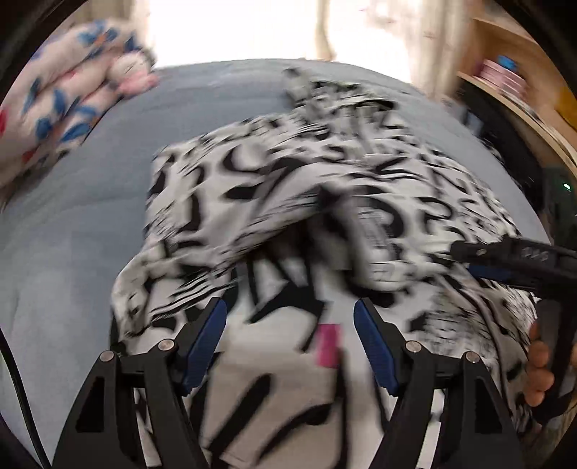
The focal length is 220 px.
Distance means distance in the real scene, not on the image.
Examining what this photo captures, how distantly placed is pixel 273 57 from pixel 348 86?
27.79 inches

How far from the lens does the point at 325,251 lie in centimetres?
19.2

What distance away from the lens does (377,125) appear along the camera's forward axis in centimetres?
37.9

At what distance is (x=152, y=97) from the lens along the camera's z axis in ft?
1.479

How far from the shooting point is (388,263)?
186 mm

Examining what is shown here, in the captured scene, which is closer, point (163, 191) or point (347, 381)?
point (347, 381)

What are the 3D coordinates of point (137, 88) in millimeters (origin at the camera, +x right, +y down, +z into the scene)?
(-494, -518, 464)

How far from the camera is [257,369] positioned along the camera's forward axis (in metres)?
0.133

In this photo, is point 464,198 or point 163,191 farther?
point 464,198

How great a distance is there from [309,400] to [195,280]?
0.128 metres

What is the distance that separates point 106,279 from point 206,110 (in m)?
0.393

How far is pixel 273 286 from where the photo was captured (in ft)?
0.573

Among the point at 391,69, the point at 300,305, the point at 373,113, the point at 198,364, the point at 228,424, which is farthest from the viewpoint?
the point at 391,69

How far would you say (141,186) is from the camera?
0.244 m

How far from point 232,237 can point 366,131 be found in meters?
0.345

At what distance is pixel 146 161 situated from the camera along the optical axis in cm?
27.9

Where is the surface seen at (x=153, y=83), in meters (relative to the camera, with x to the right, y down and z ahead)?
(-0.462, -0.559, 0.504)
